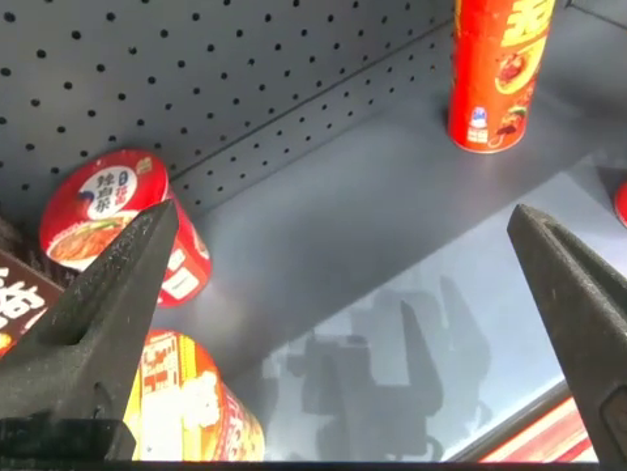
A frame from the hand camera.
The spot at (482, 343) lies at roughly 29.8 centimeters from the camera.
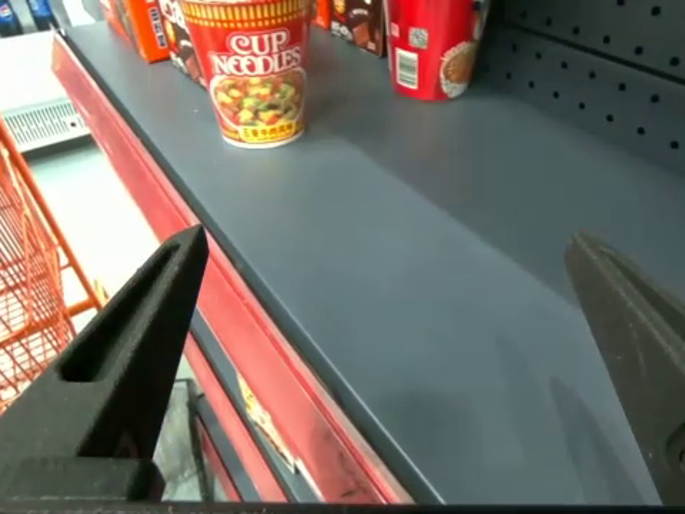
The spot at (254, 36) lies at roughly 29.9 centimeters from the camera.
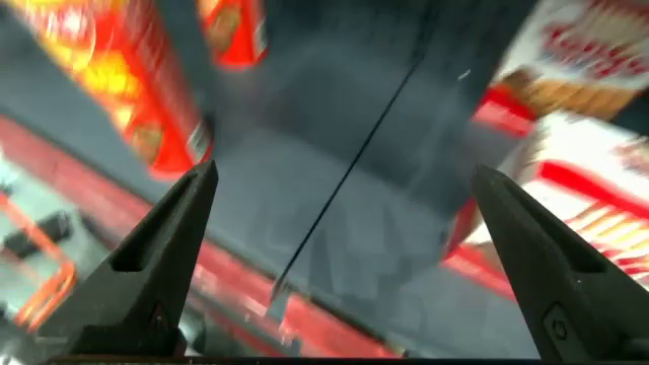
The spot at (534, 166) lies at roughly 16.7 centimeters from the camera.
